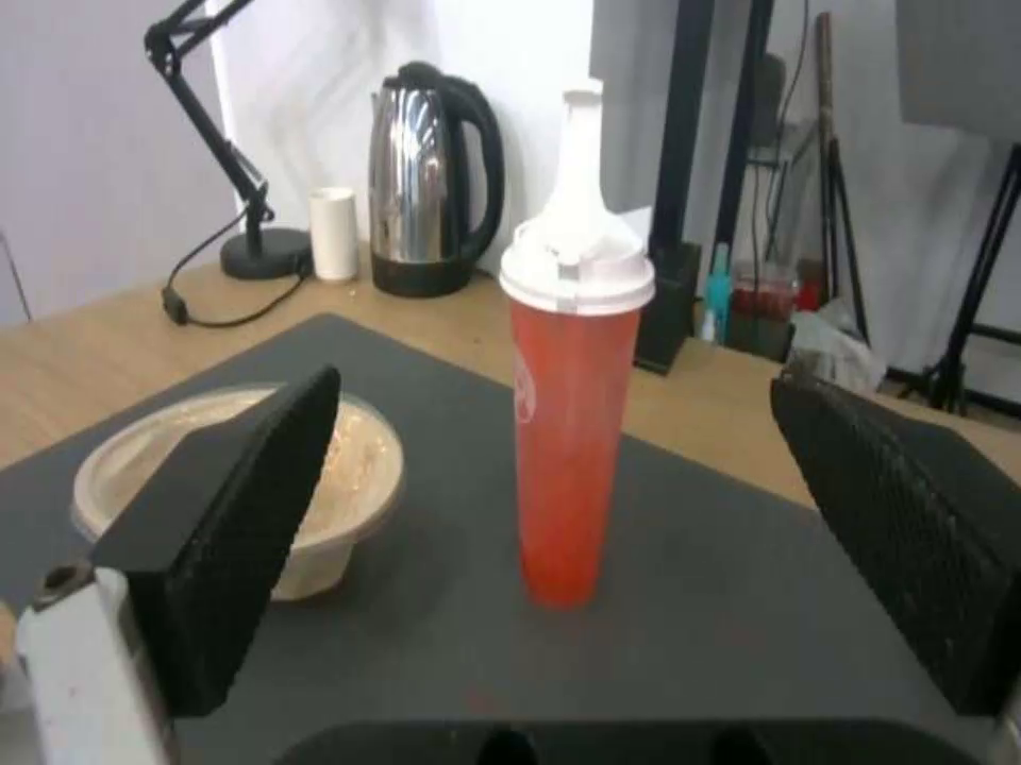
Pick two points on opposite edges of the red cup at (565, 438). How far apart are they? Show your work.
True span ~ 16.8 cm
Opposite edges: (552, 605), (575, 314)
Span in the image = sqrt((575 - 552)**2 + (605 - 314)**2) = 292 px
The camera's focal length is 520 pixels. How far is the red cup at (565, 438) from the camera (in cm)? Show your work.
Distance from the camera = focal length * true span / span in the image = 520 * 16.8 / 292 = 29.9 cm
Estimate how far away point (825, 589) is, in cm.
38.0
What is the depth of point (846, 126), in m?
2.281
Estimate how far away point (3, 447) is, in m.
0.465
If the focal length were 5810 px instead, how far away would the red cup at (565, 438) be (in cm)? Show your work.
Distance from the camera = focal length * true span / span in the image = 5810 * 16.8 / 292 = 334.3 cm
